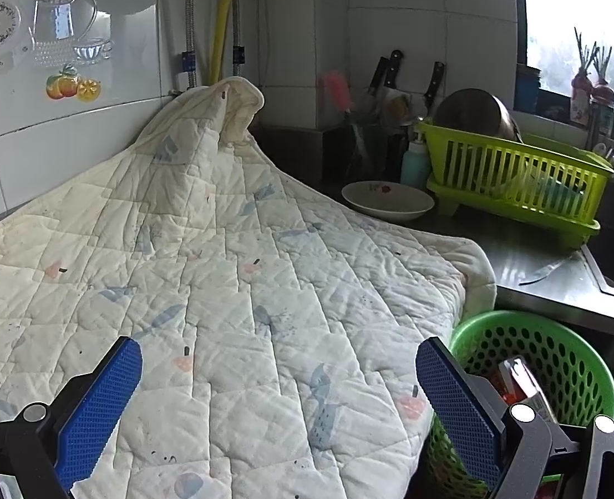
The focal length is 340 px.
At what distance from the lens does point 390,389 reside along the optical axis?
28.5 centimetres

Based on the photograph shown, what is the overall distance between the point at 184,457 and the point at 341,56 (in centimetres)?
94.9

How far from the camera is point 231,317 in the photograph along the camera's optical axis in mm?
364

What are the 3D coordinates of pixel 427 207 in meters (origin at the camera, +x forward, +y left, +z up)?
(0.628, -0.232, 0.079)

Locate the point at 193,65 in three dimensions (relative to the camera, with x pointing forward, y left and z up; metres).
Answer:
(0.556, 0.208, 0.348)

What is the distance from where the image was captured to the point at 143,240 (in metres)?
0.475

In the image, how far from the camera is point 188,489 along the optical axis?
18.8cm

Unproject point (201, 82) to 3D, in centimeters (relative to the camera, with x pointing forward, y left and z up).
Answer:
(62.2, 21.3, 34.5)

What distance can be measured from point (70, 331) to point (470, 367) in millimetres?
544

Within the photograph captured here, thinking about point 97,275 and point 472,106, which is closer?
point 97,275

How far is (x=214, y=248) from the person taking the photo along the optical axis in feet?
1.642

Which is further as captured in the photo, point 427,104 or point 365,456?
point 427,104

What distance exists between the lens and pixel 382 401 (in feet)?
0.894

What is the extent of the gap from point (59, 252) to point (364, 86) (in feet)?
2.871

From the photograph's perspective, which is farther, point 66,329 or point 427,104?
point 427,104

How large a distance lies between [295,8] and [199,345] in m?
0.761

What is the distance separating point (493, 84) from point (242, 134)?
2.256ft

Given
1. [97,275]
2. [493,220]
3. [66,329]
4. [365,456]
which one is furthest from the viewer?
[493,220]

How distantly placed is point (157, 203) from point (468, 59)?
84.1 centimetres

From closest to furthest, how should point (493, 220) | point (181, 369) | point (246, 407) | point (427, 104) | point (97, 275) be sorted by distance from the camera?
point (246, 407), point (181, 369), point (97, 275), point (493, 220), point (427, 104)

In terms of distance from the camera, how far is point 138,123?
1.715 ft

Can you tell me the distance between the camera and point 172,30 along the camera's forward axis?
51.8cm

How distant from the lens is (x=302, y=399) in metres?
0.274
